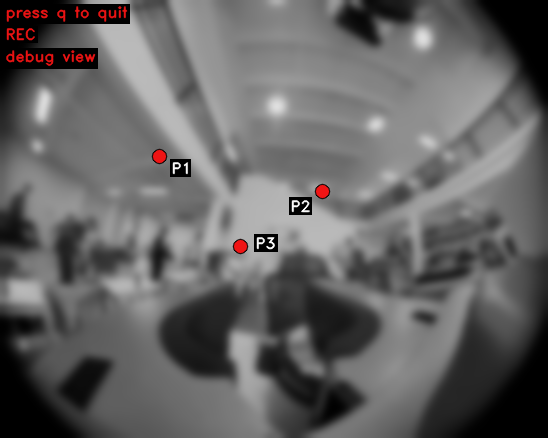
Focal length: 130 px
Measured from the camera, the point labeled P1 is 5.8 feet away.
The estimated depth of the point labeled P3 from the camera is 11.8 feet.
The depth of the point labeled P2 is 26.9 feet.
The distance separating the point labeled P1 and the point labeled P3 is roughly 9.4 feet.
